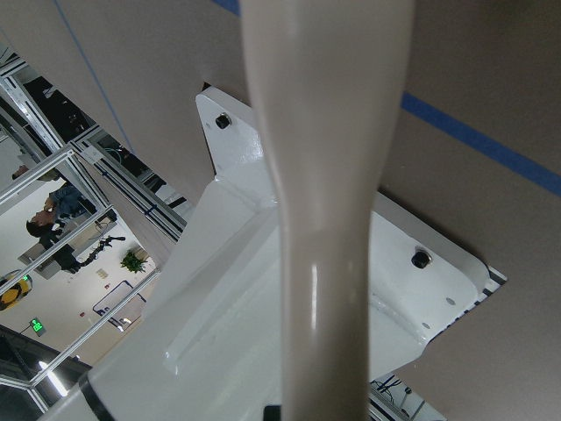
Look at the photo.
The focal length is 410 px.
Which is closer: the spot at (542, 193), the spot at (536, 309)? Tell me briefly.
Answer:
It looks like the spot at (542, 193) is nearer.
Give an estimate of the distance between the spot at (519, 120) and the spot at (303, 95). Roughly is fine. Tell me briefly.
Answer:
Somewhere around 0.09 meters.
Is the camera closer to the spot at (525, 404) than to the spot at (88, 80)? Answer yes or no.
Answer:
Yes
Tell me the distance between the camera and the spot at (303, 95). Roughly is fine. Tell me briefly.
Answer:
The depth is 0.15 meters.
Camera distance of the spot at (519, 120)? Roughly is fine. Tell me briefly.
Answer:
Approximately 0.17 meters.
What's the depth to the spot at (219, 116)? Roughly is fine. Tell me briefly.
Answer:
0.32 meters.
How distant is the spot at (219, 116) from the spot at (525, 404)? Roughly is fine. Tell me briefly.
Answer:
I get 0.34 meters.
